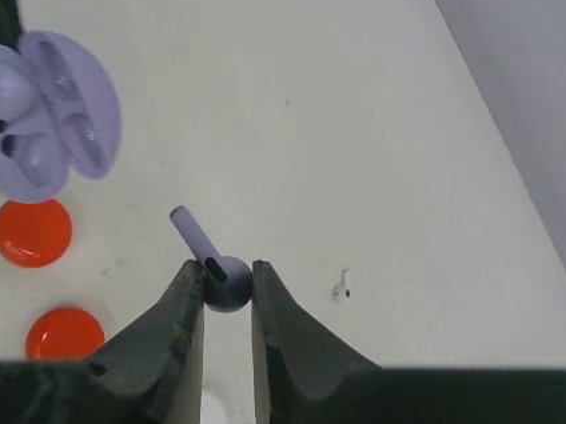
Question: In this image, which is closer: the surface at (463,263) or the surface at (270,282)?
Answer: the surface at (270,282)

Question: depth of the surface at (489,12)
Round it.
Answer: 25 inches

Question: Distance of the surface at (215,174) from the lens? Round it.
Answer: 17 inches

Question: Estimate how far from the lens the surface at (394,140) is. Round it.
Answer: 22 inches

Question: I need to know if the surface at (150,94) is closer than 36 inches to the camera.
Answer: yes

Question: From this vantage point, how far off is the surface at (563,254)? Round it.
Answer: 27 inches

